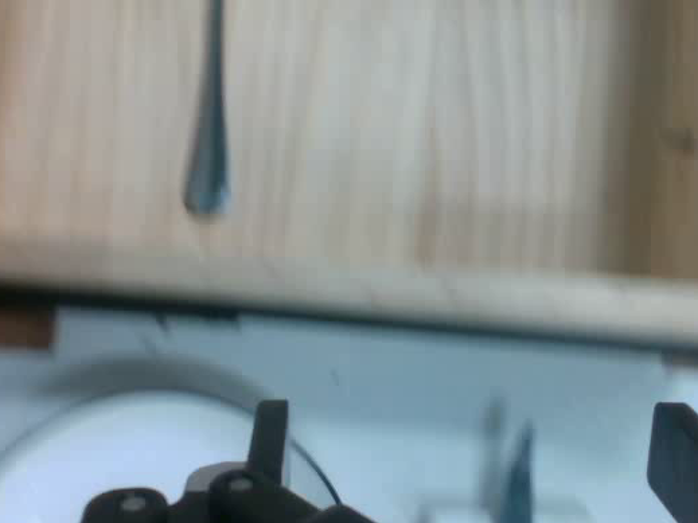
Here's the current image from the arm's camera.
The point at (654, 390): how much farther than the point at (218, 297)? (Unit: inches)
Approximately 4.7 inches.
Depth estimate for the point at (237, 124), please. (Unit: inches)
Approximately 14.9 inches.
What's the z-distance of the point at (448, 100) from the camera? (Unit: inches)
Approximately 15.0 inches.
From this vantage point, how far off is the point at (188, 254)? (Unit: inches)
Approximately 9.9 inches.
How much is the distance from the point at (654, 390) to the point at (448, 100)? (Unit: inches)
Approximately 6.4 inches.
